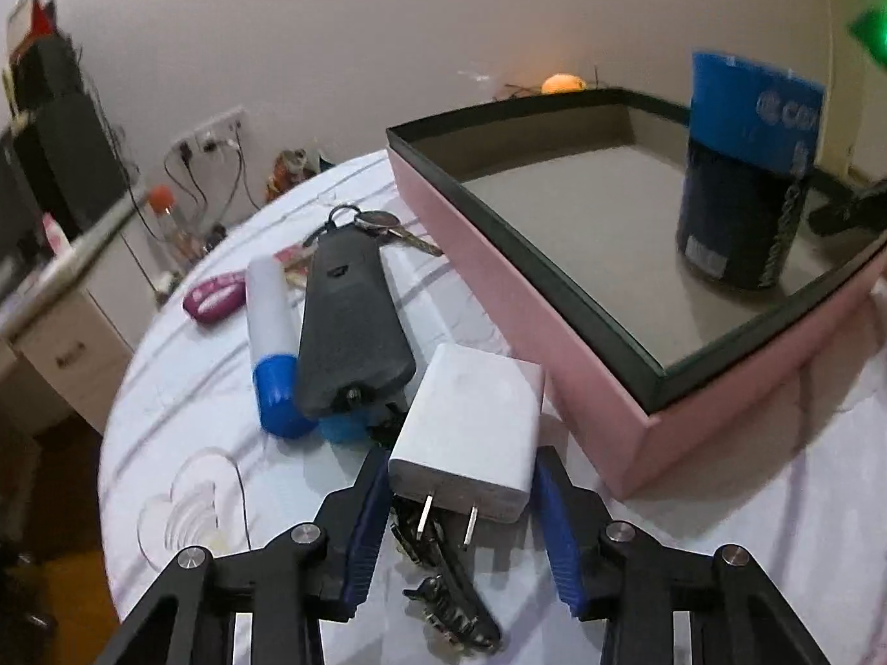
### To slide the white USB charger block at pixel [466, 444] until it touches the blue cap at pixel [275, 371], which way, right or left, must the white USB charger block at pixel [466, 444] be pushed as seen in the image?
Left

### Moving straight at a fixed speed, which of the blue cap at pixel [275, 371] or the white USB charger block at pixel [466, 444] would take the camera fewer seconds to touch?
The white USB charger block

### To slip past the blue cap at pixel [275, 371] without contact, should the gripper travel along the right or left part of the frame?
Right

